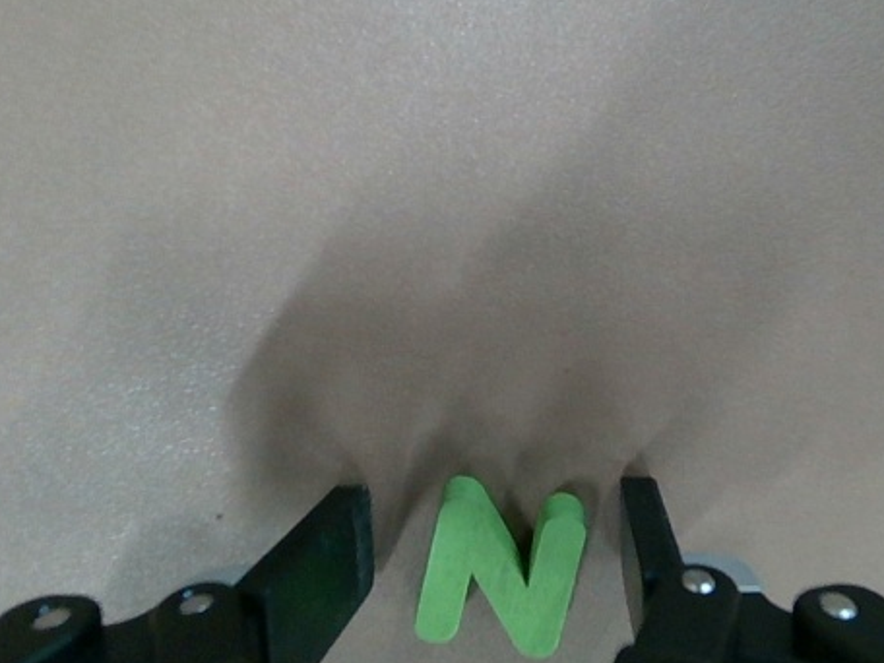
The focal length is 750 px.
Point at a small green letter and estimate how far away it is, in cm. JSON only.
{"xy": [473, 547], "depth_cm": 14.6}
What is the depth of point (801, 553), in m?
0.159
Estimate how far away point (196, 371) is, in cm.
14.4
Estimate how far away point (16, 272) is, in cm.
13.8
